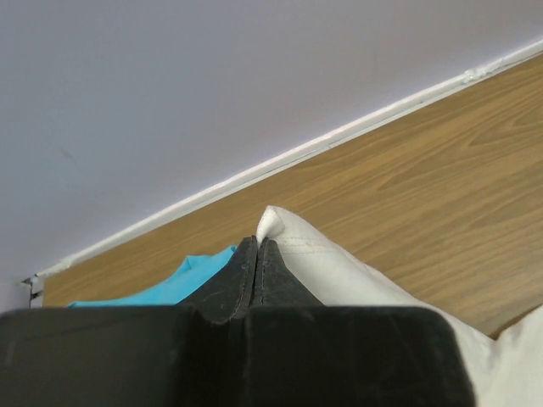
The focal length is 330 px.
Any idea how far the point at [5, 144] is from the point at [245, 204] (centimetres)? 22.0
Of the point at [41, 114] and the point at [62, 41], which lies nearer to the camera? point at [62, 41]
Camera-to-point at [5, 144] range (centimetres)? 27.4
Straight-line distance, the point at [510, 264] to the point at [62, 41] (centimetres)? 37.3
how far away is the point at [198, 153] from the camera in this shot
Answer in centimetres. 35.2
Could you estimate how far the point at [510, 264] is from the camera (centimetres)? 26.6
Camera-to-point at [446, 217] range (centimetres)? 29.8
